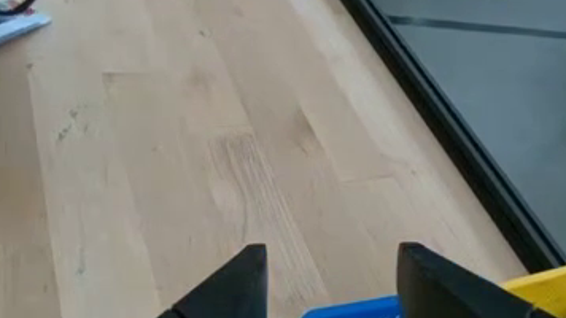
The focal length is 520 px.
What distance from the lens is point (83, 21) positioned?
381mm

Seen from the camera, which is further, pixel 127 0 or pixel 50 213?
pixel 127 0

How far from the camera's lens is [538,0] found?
3.148m

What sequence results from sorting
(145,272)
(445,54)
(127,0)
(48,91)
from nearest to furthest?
(145,272), (48,91), (127,0), (445,54)

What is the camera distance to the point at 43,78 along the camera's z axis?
332mm

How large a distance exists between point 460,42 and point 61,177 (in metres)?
2.446

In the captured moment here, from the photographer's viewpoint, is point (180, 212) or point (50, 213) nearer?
point (50, 213)

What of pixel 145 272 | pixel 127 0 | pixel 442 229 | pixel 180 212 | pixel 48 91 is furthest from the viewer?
pixel 127 0

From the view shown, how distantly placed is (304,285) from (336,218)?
0.187 ft

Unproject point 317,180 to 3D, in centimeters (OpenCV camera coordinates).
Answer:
(2.3, 1.5, 34.8)

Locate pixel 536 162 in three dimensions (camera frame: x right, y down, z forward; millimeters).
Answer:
(976, 17, 1971)

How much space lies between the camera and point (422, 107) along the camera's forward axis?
0.437 meters

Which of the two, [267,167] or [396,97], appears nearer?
[267,167]

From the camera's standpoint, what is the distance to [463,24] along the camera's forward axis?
260.1 cm

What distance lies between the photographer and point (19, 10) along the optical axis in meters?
0.349

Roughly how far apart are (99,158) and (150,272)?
0.081m

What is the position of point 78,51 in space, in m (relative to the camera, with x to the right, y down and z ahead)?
(-0.143, -0.075, 0.359)

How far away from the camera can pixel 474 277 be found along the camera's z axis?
0.284 ft

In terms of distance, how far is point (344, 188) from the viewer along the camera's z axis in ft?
1.155

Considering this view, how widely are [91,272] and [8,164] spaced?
0.082 m

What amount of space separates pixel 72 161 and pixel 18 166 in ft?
0.093

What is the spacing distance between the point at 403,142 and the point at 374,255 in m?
0.119

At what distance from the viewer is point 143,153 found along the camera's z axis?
31.7 cm
